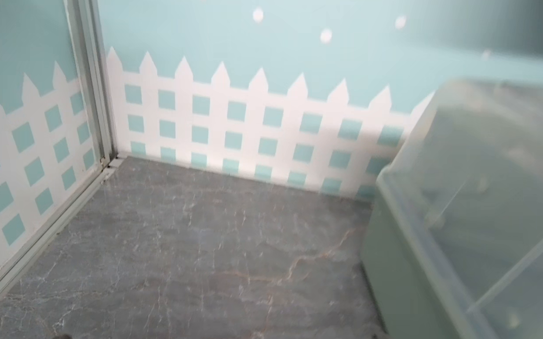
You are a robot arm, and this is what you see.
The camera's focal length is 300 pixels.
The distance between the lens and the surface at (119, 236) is 13.5 inches.
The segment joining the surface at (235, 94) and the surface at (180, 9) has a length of 5.4 inches.
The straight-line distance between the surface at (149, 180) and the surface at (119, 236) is 4.8 inches.
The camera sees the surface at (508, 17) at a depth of 16.8 inches.
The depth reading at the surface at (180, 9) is 16.4 inches.
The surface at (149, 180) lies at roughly 17.6 inches from the camera.
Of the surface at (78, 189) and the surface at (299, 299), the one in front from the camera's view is the surface at (299, 299).
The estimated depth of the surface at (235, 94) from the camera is 18.7 inches.
